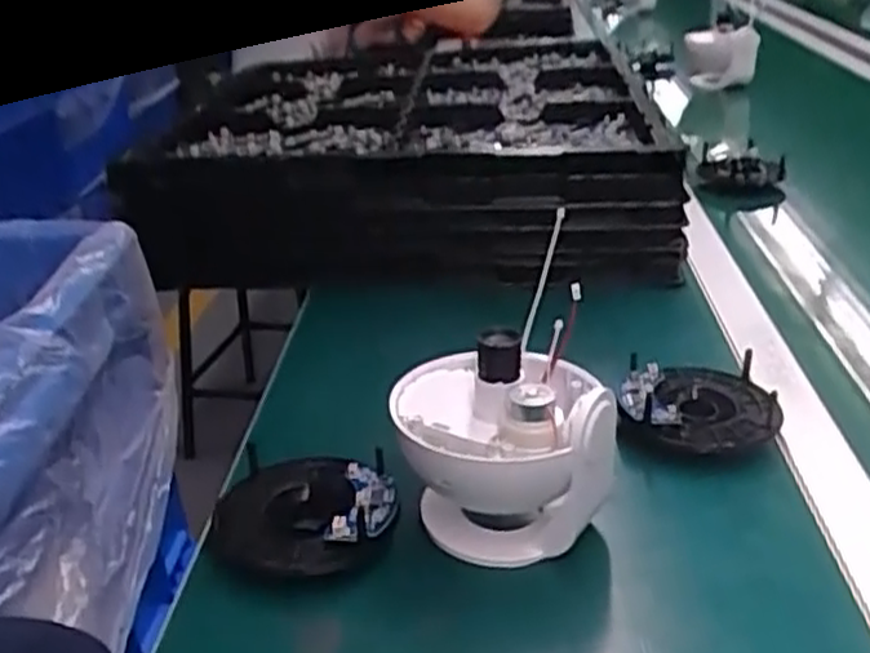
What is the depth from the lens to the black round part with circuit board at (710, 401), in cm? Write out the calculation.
Edges: (617, 407), (777, 399)
Real size across the line of sight ≈ 10.6 cm
Apparent size = sqrt((777 - 617)^2 + (407 - 399)^2) = 160 px
Focal length ≈ 910 px
Depth = focal length * real size / apparent size = 910 * 10.6 / 160 = 60.3 cm
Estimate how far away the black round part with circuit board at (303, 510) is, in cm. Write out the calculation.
Edges: (214, 510), (399, 510)
Real size across the line of sight ≈ 10.5 cm
Apparent size = 399 - 214 = 185 px
Depth = focal length * real size / apparent size = 910 * 10.5 / 185 = 51.6 cm
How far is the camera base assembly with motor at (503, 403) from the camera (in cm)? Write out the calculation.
Edges: (563, 208), (485, 567)
Real size across the line of sight ≈ 20.6 cm
Apparent size = sqrt((563 - 485)^2 + (567 - 208)^2) = 367 px
Depth = focal length * real size / apparent size = 910 * 20.6 / 367 = 51.1 cm
